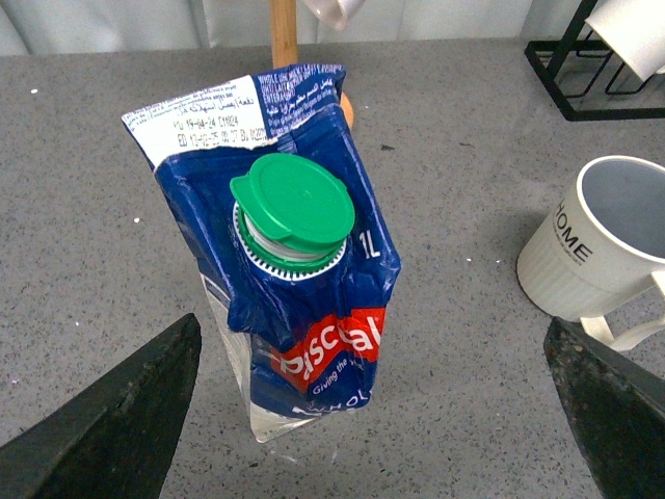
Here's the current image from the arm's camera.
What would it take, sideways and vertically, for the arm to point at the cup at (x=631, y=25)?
About 0.252 metres right and 0.061 metres up.
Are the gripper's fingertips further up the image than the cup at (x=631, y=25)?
No.
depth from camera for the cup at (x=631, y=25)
Around 0.360 metres.
